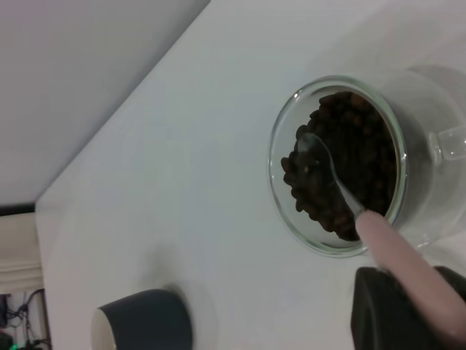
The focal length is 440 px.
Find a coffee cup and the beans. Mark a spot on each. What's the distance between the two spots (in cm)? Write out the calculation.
Coffee cup: pixel (421, 116), depth ≈ 26.0 cm
Beans: pixel (357, 160), depth ≈ 21.6 cm
Gap across the image ≈ 5.7 cm
Depth gap = 26.0 − 21.6 = 4.4 cm
Total distance = √(gap across the image² + depth gap²) = √(5.7² + 4.4²) = 7.2 cm
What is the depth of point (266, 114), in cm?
36.9
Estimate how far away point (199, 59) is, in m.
0.44
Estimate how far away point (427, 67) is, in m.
0.26
